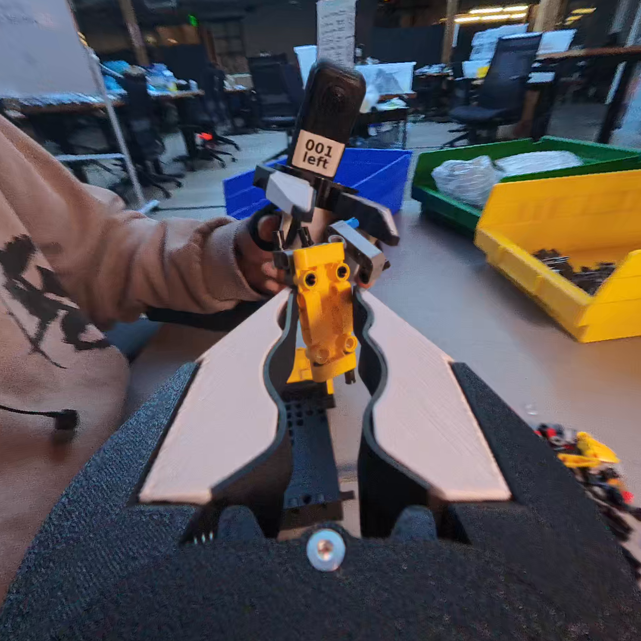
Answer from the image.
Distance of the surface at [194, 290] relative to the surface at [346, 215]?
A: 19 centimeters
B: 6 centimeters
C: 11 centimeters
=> A: 19 centimeters
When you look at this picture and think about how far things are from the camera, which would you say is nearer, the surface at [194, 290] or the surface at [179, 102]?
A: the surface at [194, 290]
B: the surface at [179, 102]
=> A: the surface at [194, 290]
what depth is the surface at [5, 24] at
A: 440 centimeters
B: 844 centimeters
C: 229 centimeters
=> C: 229 centimeters
